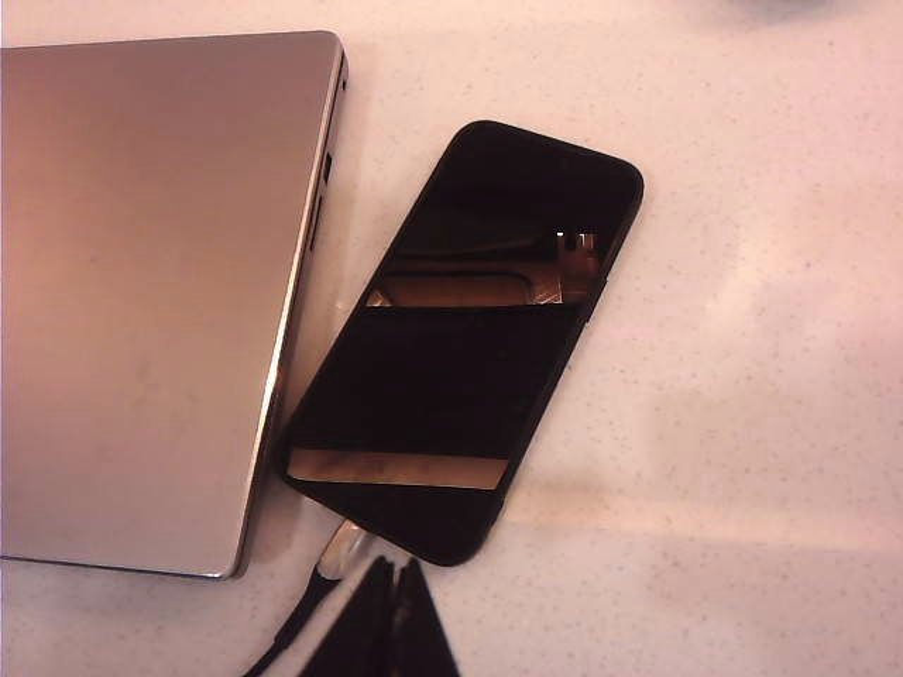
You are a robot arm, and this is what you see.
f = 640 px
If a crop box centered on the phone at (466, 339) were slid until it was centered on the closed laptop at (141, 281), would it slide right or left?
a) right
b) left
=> b)
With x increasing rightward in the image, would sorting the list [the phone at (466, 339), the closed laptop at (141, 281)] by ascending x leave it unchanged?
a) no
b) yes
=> a)
